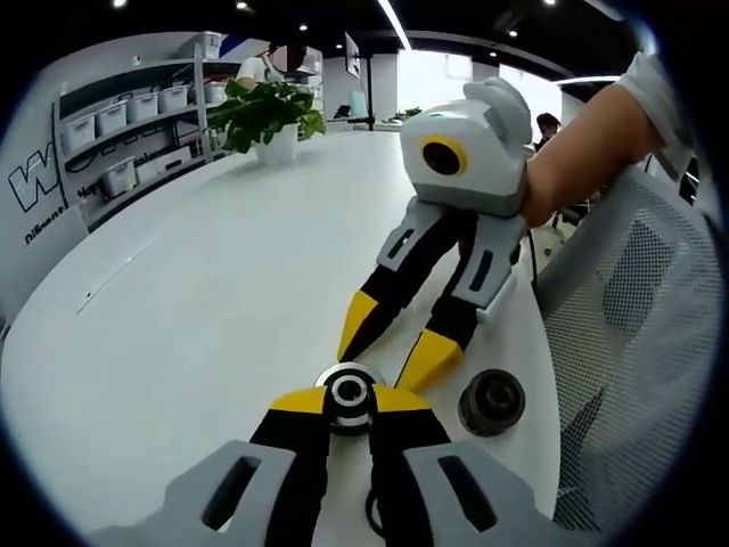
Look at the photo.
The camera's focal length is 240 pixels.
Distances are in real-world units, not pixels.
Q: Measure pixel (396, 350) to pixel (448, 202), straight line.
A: 108 mm
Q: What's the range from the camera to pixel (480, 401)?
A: 112 mm
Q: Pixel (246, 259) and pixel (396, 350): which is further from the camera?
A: pixel (246, 259)
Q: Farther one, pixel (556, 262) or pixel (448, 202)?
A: pixel (556, 262)
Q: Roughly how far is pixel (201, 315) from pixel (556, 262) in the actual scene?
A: 368 mm
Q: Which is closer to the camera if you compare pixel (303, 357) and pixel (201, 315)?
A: pixel (303, 357)
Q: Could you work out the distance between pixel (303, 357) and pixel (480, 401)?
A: 120 mm
